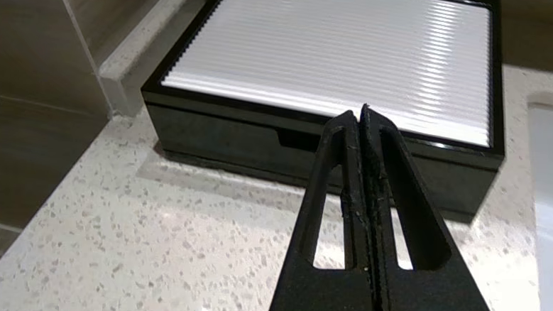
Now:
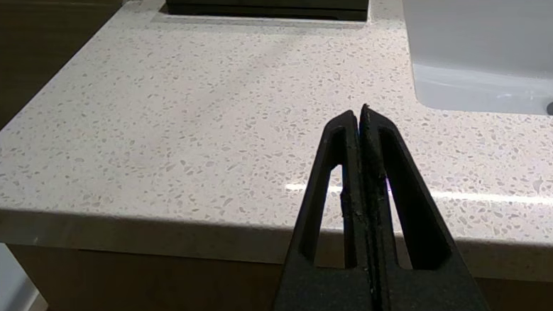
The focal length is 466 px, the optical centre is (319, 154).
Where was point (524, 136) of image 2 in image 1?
out of view
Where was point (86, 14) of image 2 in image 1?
[61, 120]
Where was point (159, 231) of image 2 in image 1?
out of view
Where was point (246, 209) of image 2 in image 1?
out of view
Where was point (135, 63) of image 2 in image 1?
[90, 289]
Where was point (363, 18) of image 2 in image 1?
[467, 220]
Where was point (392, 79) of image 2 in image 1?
out of view
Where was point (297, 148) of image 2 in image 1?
out of view
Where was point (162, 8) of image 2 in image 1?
[157, 146]
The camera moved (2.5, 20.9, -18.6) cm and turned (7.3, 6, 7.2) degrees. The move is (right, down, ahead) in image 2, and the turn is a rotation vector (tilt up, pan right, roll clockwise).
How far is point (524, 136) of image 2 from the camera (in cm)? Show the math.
In image 1: out of view, so can't triangulate
Depth by eye ≈ 34.3 cm
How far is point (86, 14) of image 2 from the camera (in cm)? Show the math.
In image 1: (61, 120)
Lens distortion: small
Without the rotation = (61, 120) rotated by (-7.3, -6, -7.2) degrees = (-6, 217)
Shift in y = 217 − 14 = 203 px
Pixels from centre = 217 − 154 = 63 px
Depth = (focal length × move down − pixels from centre × move ahead) / shift = (466 × 20.9 − 63 × (-18.6)) / 203 = (9739.4 − (-1171.8)) / 203 = 10911.2 / 203 = 53.7 cm
